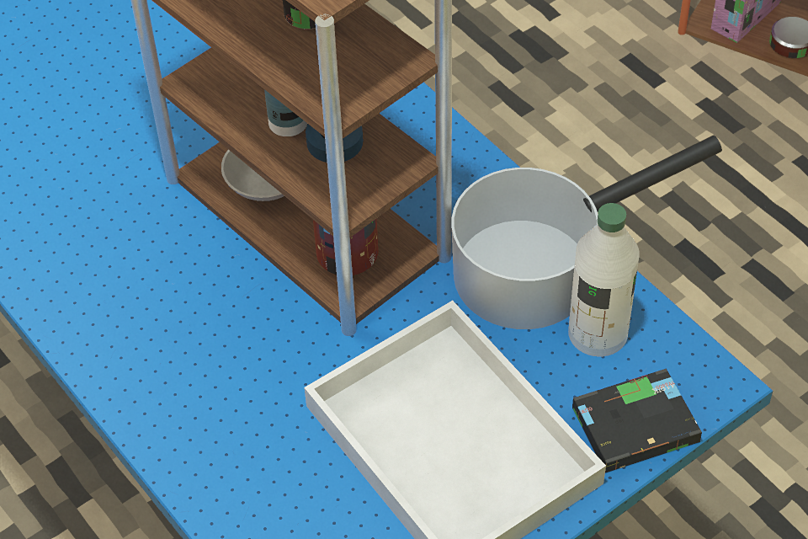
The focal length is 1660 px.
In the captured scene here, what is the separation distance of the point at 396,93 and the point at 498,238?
1.153ft

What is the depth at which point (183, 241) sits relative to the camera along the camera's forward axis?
6.654 ft

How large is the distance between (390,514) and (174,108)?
671 mm

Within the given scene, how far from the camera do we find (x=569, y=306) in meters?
1.929

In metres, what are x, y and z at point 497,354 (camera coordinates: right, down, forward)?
(0.105, 0.095, 1.868)

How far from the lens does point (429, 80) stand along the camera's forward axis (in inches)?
123.97

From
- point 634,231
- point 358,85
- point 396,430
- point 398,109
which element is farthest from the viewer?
point 634,231

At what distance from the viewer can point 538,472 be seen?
181.2 centimetres

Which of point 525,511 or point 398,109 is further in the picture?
point 398,109

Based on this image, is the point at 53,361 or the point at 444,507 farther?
the point at 53,361

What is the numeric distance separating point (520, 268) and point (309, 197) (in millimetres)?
294

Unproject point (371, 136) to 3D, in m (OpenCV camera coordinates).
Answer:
(-0.037, -0.152, 1.898)

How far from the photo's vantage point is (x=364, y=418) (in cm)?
185.9

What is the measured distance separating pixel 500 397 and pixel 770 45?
153.8cm

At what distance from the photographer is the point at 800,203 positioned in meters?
2.941

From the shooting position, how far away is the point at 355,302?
1.950m

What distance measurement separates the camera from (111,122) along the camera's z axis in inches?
84.81
